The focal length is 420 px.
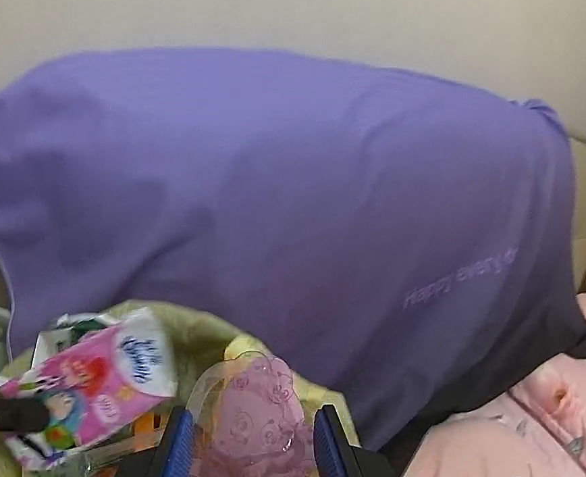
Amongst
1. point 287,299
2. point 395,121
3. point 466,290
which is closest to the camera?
point 287,299

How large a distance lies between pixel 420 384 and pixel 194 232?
36.9 centimetres

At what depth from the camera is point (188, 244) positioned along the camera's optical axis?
324mm

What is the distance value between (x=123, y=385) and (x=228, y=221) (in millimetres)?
166

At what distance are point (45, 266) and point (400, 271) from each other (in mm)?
379

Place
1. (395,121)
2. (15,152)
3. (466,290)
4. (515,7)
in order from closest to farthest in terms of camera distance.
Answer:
(15,152) < (395,121) < (466,290) < (515,7)

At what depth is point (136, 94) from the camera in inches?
12.85

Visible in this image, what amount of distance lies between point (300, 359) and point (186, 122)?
0.858 feet

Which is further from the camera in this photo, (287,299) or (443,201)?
(443,201)

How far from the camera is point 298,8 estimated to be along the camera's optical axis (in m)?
0.456

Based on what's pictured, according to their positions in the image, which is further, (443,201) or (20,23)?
(443,201)

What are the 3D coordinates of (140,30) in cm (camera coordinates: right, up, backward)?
(-14.5, 21.8, -36.7)

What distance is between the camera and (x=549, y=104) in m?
0.907

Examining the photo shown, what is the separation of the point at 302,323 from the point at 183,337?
6.73 inches

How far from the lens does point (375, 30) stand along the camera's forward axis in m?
0.531

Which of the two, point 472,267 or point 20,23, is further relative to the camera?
point 472,267

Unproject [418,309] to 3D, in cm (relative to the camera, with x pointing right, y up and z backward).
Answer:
(16.5, -8.7, -52.5)

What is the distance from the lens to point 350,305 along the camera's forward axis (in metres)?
0.447

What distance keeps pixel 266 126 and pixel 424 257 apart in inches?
10.38

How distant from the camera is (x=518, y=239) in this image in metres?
0.627

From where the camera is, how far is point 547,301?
0.776 meters

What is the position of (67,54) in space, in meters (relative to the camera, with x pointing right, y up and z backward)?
(-0.207, 0.188, -0.333)

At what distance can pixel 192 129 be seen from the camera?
0.334m
